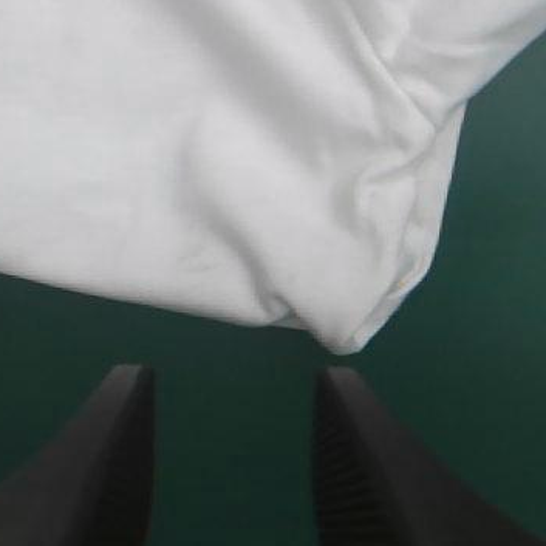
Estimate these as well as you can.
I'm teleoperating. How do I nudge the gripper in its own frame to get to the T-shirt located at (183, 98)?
left 0 inches, up 1 inch, forward 4 inches
